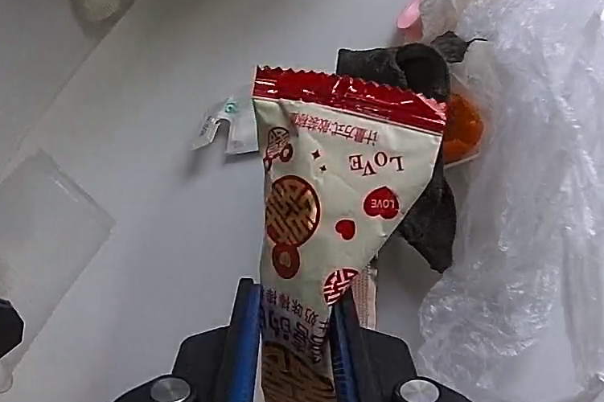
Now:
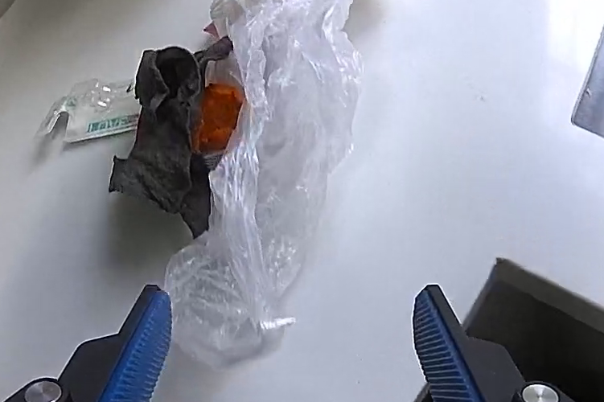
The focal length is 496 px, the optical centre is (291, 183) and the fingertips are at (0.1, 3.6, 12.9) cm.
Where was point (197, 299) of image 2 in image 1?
[459, 344]
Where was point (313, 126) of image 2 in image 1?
[589, 140]
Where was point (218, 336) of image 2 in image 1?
[485, 384]
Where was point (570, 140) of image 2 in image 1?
out of view
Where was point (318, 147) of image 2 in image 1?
[594, 163]
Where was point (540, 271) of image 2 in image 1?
out of view
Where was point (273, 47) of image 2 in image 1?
[528, 50]
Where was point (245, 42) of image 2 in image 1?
[493, 43]
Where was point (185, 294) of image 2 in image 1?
[444, 338]
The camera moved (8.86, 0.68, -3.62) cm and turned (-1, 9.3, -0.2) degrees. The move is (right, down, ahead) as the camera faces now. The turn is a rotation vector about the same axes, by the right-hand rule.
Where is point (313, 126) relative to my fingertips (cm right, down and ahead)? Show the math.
In image 1: (589, 140)
Lens distortion: too large to triangulate
Depth by eye ~ 24.6 cm
Right of the camera = (x - centre x) * depth / focal length = (313 - 291) * 24.6 / 496 = 1.1 cm
Down from the camera = (y - centre y) * depth / focal length = (126 - 183) * 24.6 / 496 = -2.8 cm
From the fingertips = (right, down, depth) - fingertips = (1.1, -2.8, 24.6) - (0.1, 3.6, 12.9) = (1.0, -6.4, 11.7) cm
Between the fingers? no
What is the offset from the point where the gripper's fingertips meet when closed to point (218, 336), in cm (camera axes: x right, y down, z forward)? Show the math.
In image 1: (485, 384)
Lens distortion: too large to triangulate
Depth by eye ~ 25.0 cm
Right of the camera ~ -3.9 cm
Down from the camera ~ 8.1 cm
From the fingertips = (right, down, depth) - fingertips = (-3.9, 8.1, 25.0) - (0.1, 3.6, 12.9) = (-4.0, 4.5, 12.1) cm
Between the fingers? no
